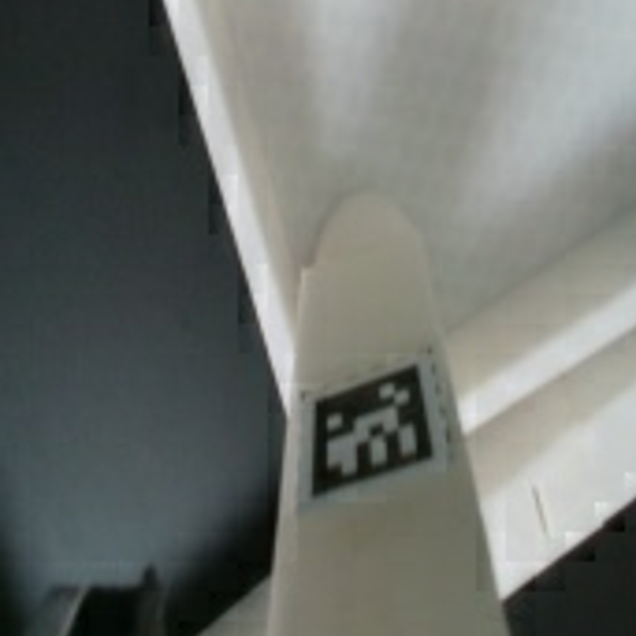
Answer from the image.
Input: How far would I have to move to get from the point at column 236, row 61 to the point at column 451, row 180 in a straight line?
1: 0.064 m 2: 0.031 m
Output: 1: 0.064 m
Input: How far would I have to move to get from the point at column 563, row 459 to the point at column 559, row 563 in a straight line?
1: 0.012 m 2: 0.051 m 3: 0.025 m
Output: 2: 0.051 m
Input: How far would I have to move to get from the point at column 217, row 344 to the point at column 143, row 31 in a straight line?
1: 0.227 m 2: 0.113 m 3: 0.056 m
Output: 3: 0.056 m
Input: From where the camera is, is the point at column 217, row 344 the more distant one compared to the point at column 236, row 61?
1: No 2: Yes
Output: 2: Yes
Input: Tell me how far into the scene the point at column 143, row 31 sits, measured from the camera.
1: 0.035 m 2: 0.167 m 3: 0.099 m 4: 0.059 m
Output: 2: 0.167 m
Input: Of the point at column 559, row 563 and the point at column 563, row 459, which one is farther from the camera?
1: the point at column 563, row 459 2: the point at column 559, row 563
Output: 2: the point at column 559, row 563
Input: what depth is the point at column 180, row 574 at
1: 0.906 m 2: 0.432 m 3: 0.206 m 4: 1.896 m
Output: 3: 0.206 m
